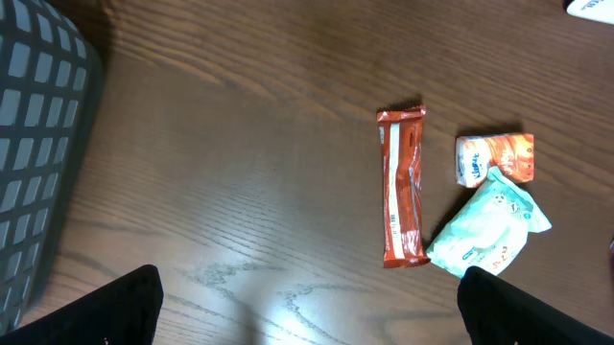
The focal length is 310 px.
Would the test x > width / 2 evaluate to true for the brown-orange snack bar at pixel [401, 124]?
A: yes
B: no
Answer: A
If this photo were placed immediately to the right of another photo, would the small orange packet at pixel [504, 151] be closer to the join than to this photo's outer edge?
A: no
B: yes
Answer: A
If you extend the line from the brown-orange snack bar at pixel [401, 124] through the small orange packet at pixel [504, 151] beyond the small orange packet at pixel [504, 151], does it keep heading left or right horizontally?
A: left
B: right
Answer: B
If you pan a magnifier downward starting at the photo's top edge, which of the teal packet at pixel [481, 241] or the small orange packet at pixel [504, 151] does it pass over first?
A: the small orange packet
B: the teal packet
Answer: A
